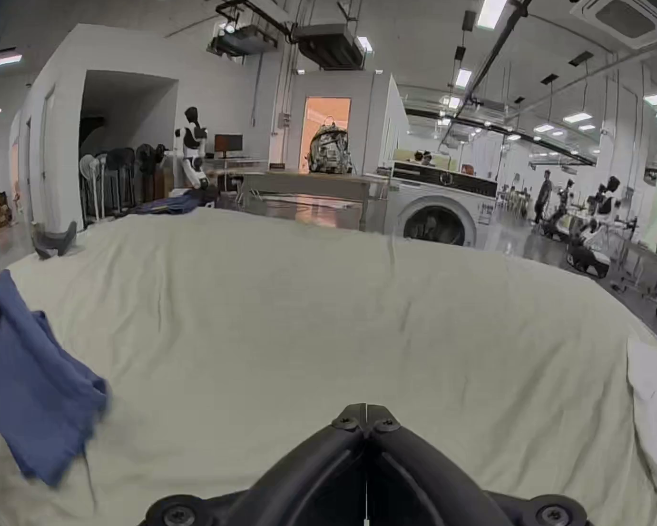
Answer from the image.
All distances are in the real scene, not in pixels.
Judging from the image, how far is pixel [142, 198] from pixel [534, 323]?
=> Just about 550 centimeters.
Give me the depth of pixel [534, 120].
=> I'd estimate 567 centimeters.
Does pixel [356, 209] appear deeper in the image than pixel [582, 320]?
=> Yep
